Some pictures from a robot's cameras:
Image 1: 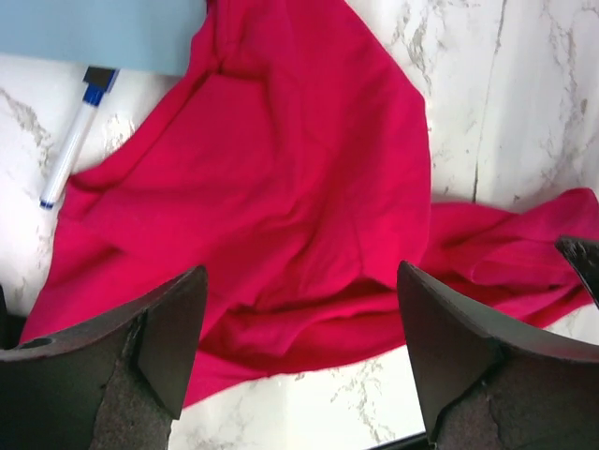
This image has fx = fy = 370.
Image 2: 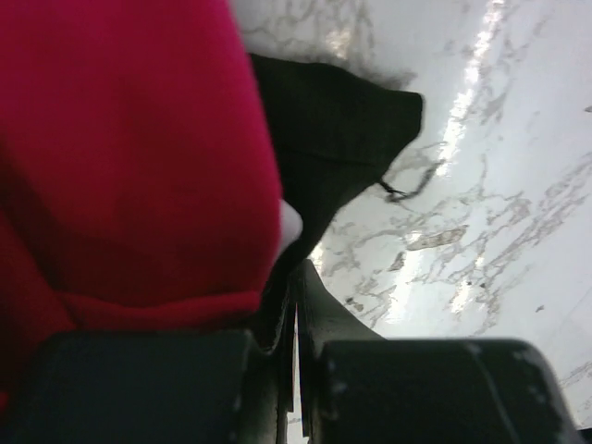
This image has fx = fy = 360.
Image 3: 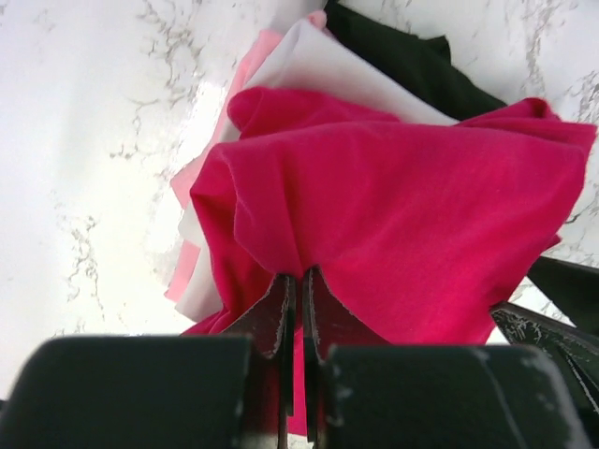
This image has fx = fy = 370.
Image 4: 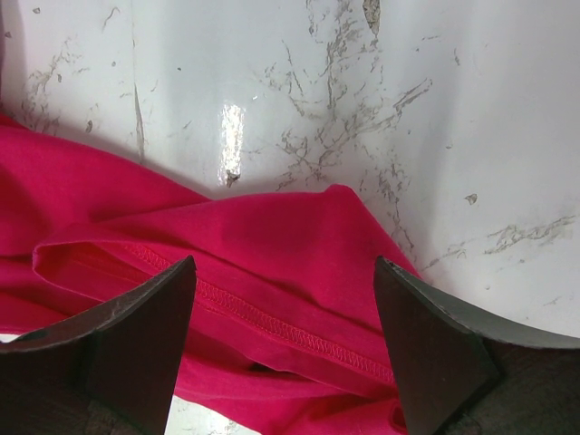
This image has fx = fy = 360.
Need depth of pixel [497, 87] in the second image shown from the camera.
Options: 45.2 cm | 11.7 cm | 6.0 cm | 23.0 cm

11.7 cm

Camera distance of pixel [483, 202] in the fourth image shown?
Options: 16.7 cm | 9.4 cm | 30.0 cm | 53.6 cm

16.7 cm

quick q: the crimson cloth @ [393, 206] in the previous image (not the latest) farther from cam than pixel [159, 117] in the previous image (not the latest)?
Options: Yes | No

No

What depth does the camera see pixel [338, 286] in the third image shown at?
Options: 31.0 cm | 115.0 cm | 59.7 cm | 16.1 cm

16.1 cm

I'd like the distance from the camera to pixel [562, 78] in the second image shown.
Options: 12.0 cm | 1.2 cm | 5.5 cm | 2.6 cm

12.0 cm

